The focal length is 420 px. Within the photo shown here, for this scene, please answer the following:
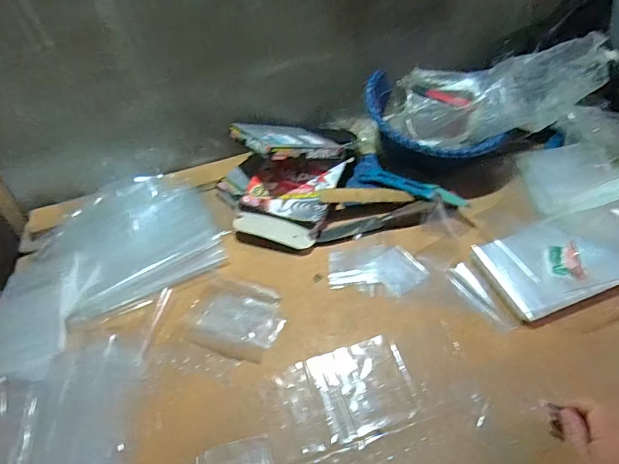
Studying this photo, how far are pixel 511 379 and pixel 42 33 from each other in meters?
0.74

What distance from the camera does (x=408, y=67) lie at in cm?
76.0

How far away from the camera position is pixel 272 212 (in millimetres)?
672

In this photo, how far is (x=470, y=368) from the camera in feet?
1.69

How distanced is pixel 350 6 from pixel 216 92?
0.25 meters

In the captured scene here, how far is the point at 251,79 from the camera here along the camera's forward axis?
2.251 feet

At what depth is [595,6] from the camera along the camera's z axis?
732 mm

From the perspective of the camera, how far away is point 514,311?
0.56m

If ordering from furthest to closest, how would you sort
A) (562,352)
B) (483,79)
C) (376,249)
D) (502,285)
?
(483,79) > (376,249) > (502,285) > (562,352)

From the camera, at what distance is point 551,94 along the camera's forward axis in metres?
0.64

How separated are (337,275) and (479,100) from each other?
1.196 feet

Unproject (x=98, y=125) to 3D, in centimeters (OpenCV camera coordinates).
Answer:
(-34.9, -17.6, 70.3)

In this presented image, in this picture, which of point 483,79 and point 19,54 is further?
point 483,79

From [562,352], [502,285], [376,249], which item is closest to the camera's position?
[562,352]

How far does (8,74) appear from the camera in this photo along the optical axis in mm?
606

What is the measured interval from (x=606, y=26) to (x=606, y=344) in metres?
0.57

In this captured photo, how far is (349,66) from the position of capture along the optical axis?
71.5 centimetres

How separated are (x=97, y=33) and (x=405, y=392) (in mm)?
627

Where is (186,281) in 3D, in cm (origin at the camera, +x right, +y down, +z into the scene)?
(-18.6, 7.4, 63.9)

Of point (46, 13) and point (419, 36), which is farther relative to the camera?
point (419, 36)

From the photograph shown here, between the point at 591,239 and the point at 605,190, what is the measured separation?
2.64 inches

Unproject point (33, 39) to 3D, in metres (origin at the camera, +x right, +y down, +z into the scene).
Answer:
(-0.374, -0.260, 0.575)
